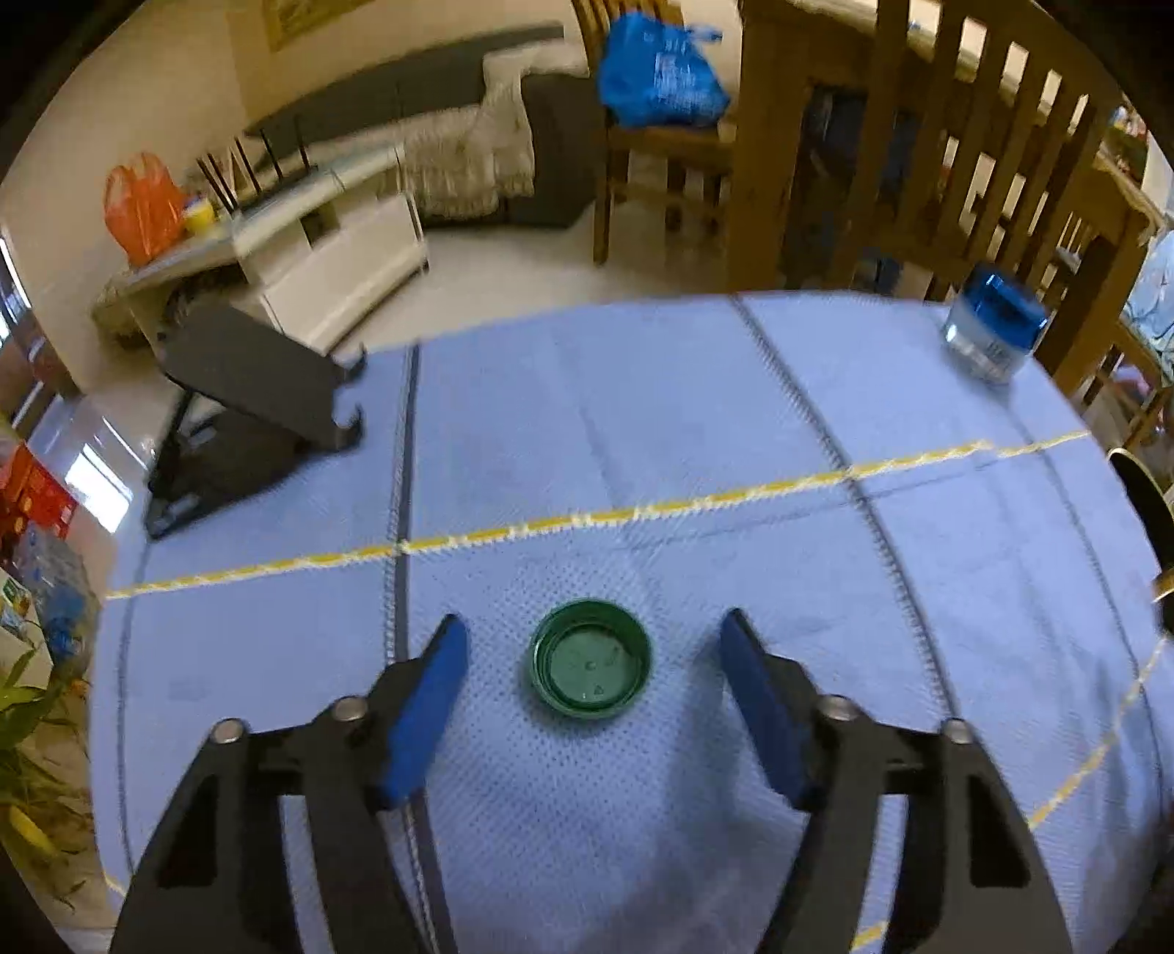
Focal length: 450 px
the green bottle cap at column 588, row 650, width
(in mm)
33 millimetres
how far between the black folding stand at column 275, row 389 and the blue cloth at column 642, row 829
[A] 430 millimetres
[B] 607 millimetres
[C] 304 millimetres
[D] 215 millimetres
D
